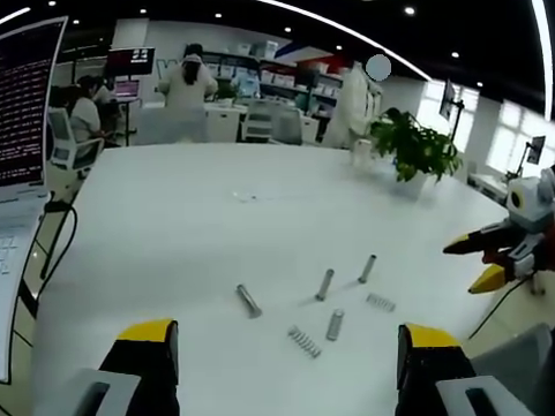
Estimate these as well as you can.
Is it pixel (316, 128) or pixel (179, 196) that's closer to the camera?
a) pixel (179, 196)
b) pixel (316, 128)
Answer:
a
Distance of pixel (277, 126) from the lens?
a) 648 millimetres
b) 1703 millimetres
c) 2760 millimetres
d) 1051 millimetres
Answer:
c
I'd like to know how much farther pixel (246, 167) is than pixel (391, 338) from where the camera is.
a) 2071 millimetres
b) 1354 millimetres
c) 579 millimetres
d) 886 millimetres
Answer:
c
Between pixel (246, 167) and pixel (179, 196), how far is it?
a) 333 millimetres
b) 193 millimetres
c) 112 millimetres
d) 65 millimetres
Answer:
a
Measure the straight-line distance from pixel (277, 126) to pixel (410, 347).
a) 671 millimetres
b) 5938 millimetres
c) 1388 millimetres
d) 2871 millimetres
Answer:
d
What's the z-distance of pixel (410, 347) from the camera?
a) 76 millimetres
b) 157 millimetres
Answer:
a
